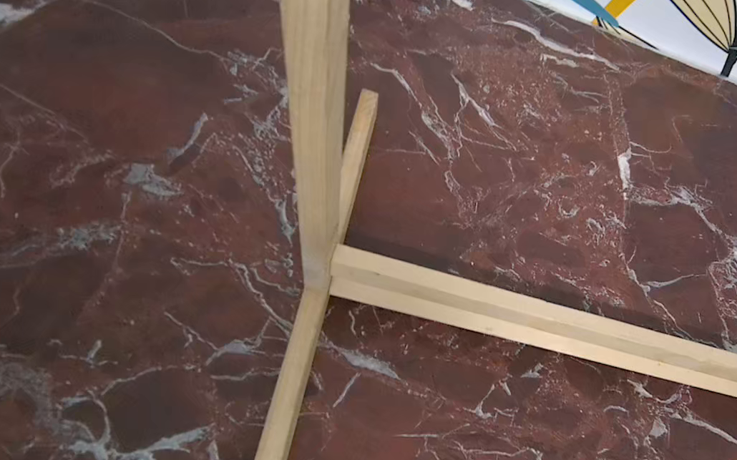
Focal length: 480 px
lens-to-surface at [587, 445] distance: 27.2 centimetres
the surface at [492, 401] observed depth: 28.2 centimetres
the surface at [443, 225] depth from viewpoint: 33.8 centimetres
